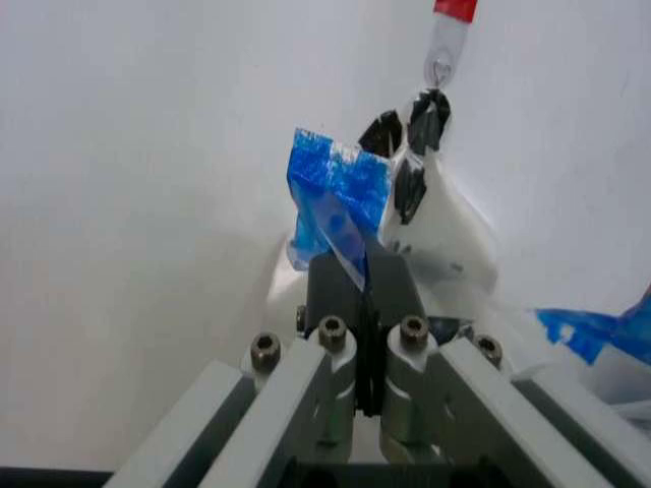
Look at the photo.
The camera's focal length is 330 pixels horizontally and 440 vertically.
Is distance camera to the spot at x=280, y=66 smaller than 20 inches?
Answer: Yes
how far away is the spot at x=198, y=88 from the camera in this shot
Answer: It's about 36.6 centimeters away.
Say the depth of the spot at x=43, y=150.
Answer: I'd say 36.4 centimeters.
